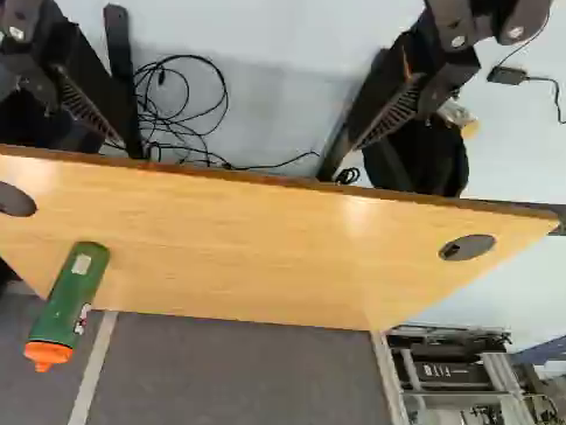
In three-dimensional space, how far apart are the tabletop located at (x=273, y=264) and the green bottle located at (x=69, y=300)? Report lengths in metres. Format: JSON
{"result_m": 0.376}
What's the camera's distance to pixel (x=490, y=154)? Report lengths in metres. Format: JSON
{"result_m": 1.295}
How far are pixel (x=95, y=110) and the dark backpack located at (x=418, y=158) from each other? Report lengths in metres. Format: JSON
{"result_m": 0.903}
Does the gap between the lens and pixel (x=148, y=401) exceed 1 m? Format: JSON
{"result": false}
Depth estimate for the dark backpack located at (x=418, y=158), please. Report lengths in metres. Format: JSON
{"result_m": 0.881}
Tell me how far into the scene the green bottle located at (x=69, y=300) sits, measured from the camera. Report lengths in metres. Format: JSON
{"result_m": 0.416}
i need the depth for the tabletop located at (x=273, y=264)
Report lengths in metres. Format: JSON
{"result_m": 0.590}
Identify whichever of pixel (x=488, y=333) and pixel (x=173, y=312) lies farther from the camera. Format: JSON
{"result": "pixel (x=488, y=333)"}
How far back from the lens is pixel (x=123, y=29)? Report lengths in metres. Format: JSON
{"result_m": 0.738}
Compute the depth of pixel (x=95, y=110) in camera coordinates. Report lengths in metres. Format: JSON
{"result_m": 0.127}
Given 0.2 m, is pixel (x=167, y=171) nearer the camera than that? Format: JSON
{"result": false}
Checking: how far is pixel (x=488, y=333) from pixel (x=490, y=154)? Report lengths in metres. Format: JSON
{"result_m": 2.824}
